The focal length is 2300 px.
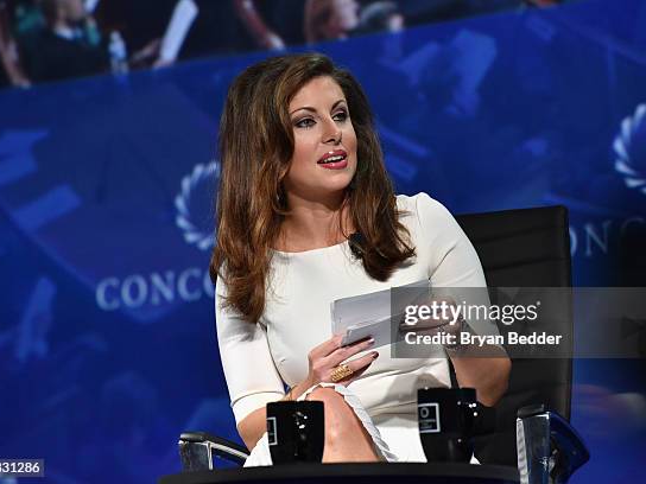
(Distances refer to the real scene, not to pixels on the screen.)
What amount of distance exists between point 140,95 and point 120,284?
0.69m

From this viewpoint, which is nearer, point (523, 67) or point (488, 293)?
point (488, 293)

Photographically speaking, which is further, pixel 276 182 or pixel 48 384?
pixel 48 384

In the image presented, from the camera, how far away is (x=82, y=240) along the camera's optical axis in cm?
837

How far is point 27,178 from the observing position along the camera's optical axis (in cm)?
853

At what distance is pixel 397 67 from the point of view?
24.8 feet

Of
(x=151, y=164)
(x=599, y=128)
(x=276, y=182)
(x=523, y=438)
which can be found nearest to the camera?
(x=523, y=438)

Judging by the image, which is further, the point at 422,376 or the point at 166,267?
the point at 166,267

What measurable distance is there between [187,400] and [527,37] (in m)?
1.82

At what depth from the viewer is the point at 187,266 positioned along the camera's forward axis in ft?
26.4

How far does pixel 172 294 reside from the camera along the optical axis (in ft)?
26.5

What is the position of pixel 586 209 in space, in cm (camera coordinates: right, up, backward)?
(79, 10, -694)

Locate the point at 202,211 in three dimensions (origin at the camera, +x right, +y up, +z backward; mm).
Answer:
(-419, 105, -8016)

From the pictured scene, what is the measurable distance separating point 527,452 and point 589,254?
244 centimetres

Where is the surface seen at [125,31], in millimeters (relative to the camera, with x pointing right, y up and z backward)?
(-715, 762, -8337)

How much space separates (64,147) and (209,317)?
955mm

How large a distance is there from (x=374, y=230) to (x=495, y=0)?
2.16m

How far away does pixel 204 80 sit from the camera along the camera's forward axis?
8.11 metres

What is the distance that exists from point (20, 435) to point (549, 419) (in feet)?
14.0

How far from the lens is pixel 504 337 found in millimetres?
5476

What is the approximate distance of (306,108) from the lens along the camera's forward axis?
212 inches

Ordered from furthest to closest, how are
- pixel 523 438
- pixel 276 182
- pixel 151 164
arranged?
pixel 151 164 > pixel 276 182 > pixel 523 438

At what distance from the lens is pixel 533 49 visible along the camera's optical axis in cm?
717
